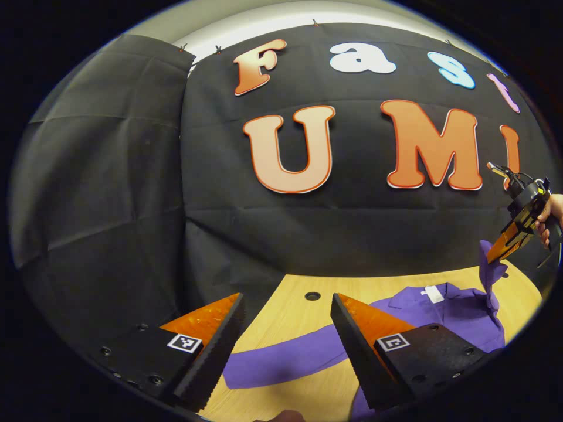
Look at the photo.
depth reading for the black cloth wall at x=145, y=206: 548 millimeters
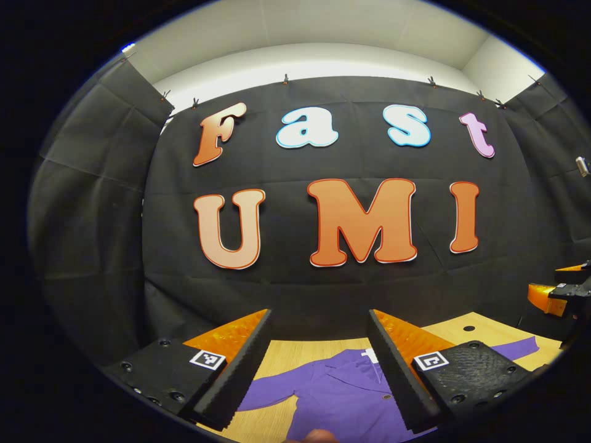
depth reading for the wooden table at x=285, y=354: 618 millimeters
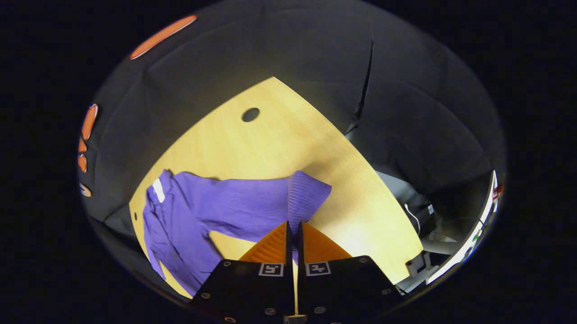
depth reading for the table at x=270, y=143: 314 millimeters
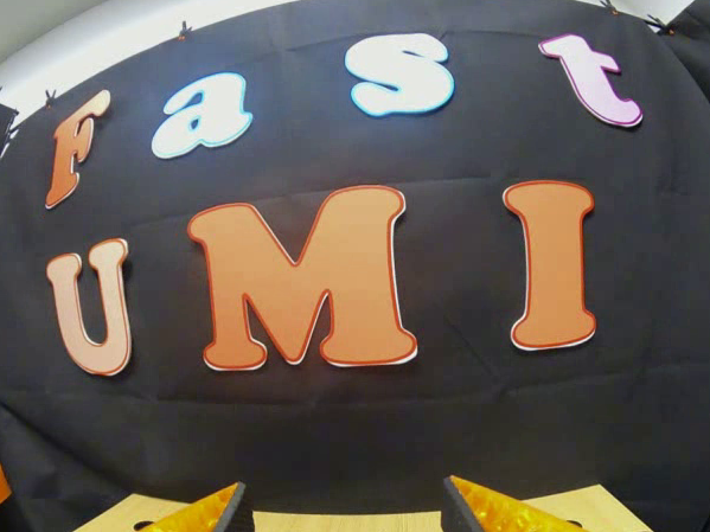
depth reading for the spot at x=531, y=258: 549 millimeters
